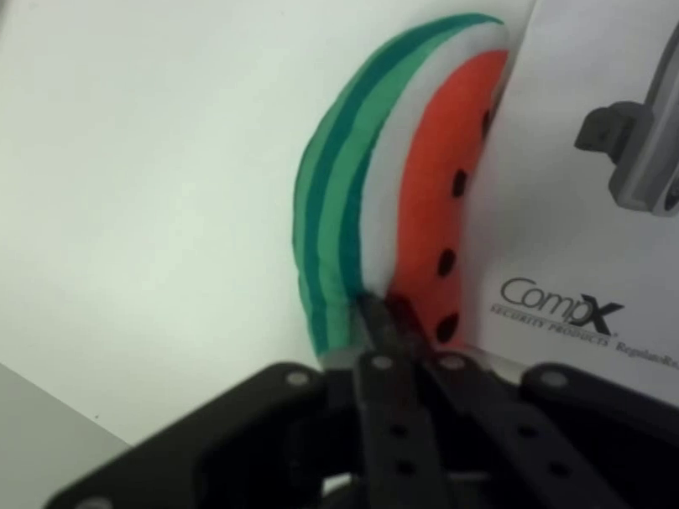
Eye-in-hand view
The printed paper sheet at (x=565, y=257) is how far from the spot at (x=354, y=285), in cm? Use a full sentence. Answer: The direct distance between the spot at (x=354, y=285) and the printed paper sheet at (x=565, y=257) works out to 7.8 centimetres.
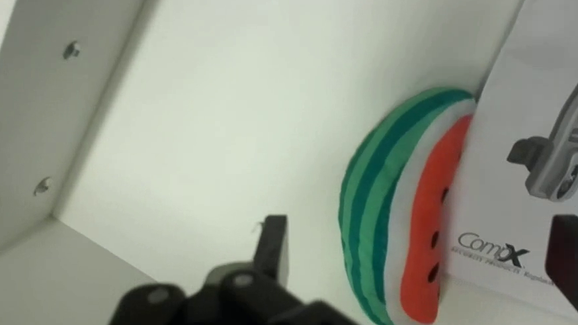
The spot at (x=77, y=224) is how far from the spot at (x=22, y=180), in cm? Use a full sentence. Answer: The direct distance between the spot at (x=22, y=180) and the spot at (x=77, y=224) works out to 7.2 centimetres.
